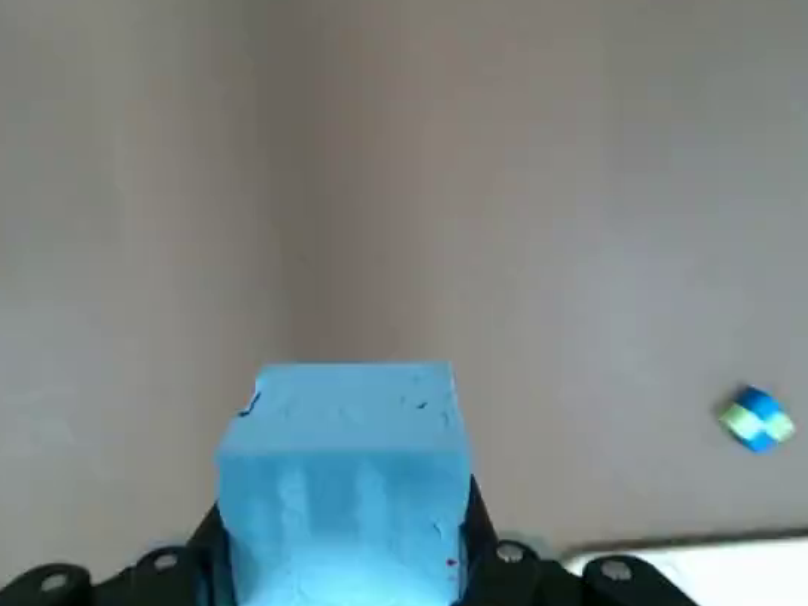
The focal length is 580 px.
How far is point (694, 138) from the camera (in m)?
0.47
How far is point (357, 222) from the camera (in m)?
0.46
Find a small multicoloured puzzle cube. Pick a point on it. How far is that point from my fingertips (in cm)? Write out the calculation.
Where the fingertips would meet: pixel (356, 493), depth ≈ 15.6 cm
Small multicoloured puzzle cube: pixel (758, 419), depth ≈ 50.1 cm
Forward = object depth - fingertip depth = 50.1 - 15.6 = 34.5 cm
Right of the fingertips ≈ 33.4 cm
Down from the fingertips ≈ 5.7 cm
Total distance = sqrt(forward^2 + right^2 + down^2) = sqrt(34.5^2 + 33.4^2 + 5.7^2) = 48.4 cm
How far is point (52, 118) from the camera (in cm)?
42.8
